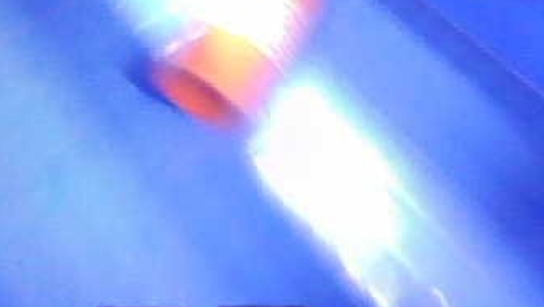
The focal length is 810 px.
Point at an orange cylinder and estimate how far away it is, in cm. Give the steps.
Location: (254, 9)
Opposite edges: (192, 8), (285, 65)
Size in the image = sqrt((285 - 192)**2 + (65 - 8)**2) = 109 px
Real size ~ 5.7 cm
Depth = focal length * real size / size in the image = 810 * 5.7 / 109 = 42.4 cm
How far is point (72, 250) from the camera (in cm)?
38.5
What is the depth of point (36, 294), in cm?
37.7
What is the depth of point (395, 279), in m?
0.36
